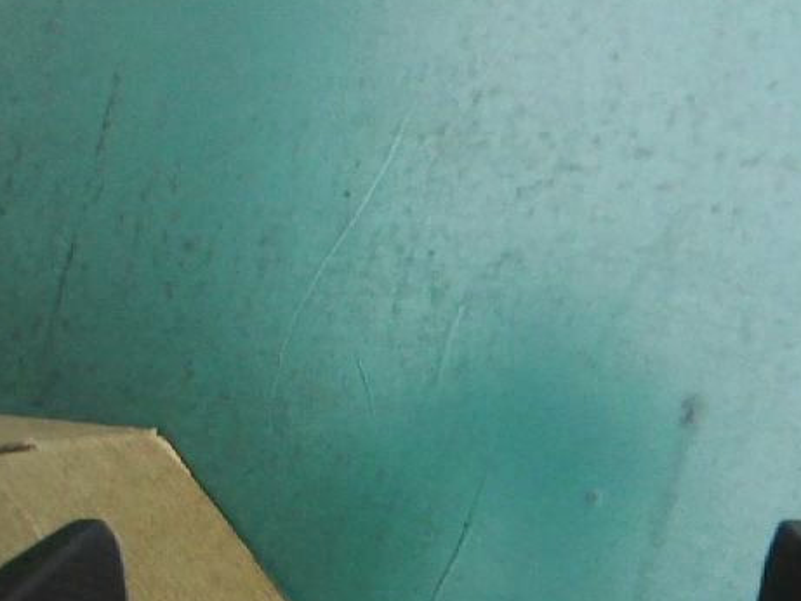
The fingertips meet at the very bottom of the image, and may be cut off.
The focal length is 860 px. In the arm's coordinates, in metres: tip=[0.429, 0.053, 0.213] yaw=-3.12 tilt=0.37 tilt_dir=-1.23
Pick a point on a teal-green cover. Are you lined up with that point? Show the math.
Teal-green cover: pixel (570, 240)
Where the gripper would land: (485, 461)
Gap right in the image ≈ 0.023 m
Gap up in the image ≈ 0.066 m
Image right, in the arm's axes = (cos(yaw), sin(yaw)) = (cos(-3.12), sin(-3.12)) = (-1.000, -0.022)
Image up, in the arm's axes = (-sin(yaw), cos(yaw)) = (0.022, -1.000)
Move = gap right * image right + gap up * image up = 0.023 * (-1.000, -0.022) + 0.066 * (0.022, -1.000) = (-0.022, -0.067) m
Goal = tip + move = (0.429, 0.053) + (-0.022, -0.067) = (0.407, -0.014) m
Length of the move = sqrt((-0.022)^2 + (-0.067)^2) = 0.071 m
Lined up (within 0.02 m)? 0.071 >= 0.02, so no
